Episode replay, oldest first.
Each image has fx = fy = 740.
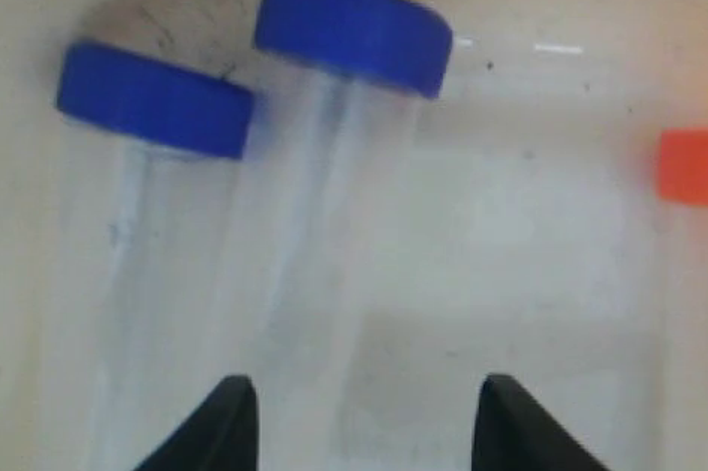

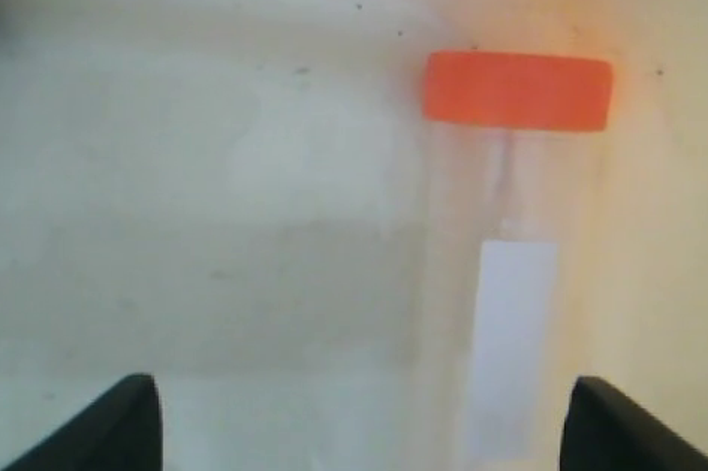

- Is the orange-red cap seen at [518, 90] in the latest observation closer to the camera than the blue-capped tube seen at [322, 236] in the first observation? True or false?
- True.
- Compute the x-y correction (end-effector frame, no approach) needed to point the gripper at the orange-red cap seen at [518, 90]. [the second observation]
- Right 2.7 cm, then up 5.0 cm.
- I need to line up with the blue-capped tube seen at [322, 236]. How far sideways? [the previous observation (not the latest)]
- Left 0.9 cm.
